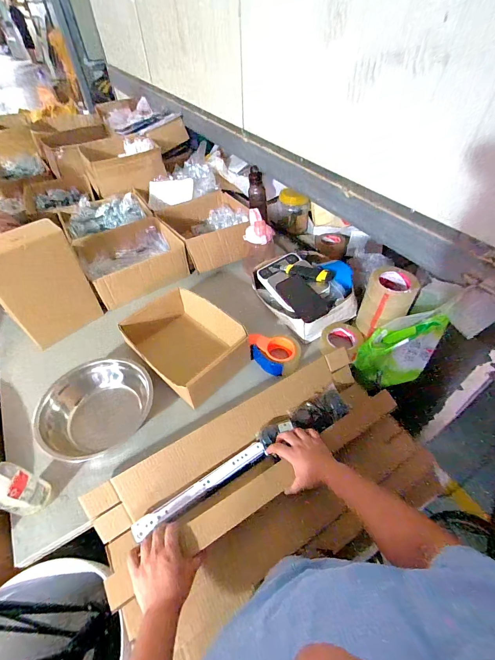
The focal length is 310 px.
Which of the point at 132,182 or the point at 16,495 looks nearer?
the point at 16,495

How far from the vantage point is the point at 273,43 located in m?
0.843

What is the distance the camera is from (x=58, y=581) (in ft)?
2.112

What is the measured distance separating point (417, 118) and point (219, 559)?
96.1 centimetres

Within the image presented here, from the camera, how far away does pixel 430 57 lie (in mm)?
551

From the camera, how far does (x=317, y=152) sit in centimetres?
86.5

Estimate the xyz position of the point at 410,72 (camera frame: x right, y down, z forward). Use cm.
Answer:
(31.4, -49.5, 58.8)

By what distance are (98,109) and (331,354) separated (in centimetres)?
208.4

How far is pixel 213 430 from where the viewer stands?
0.675m

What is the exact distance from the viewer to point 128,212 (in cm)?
124.0

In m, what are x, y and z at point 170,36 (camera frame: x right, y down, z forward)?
(-0.326, -1.251, 1.303)

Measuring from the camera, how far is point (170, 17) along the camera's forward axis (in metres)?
1.255

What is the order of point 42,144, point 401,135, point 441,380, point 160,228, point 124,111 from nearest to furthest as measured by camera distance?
1. point 401,135
2. point 441,380
3. point 160,228
4. point 42,144
5. point 124,111

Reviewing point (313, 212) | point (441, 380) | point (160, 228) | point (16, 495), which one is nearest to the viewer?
point (16, 495)

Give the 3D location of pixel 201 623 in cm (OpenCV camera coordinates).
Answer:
(-8.1, 51.3, 53.5)

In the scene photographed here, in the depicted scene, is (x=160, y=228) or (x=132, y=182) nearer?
(x=160, y=228)

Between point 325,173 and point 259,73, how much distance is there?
0.396 metres

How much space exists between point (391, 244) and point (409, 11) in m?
0.422

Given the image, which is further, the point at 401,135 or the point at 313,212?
the point at 313,212

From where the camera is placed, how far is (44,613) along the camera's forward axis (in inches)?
24.41

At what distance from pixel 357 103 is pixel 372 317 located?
0.501 m

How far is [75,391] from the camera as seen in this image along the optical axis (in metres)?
0.711

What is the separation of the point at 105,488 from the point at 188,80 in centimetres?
155.4
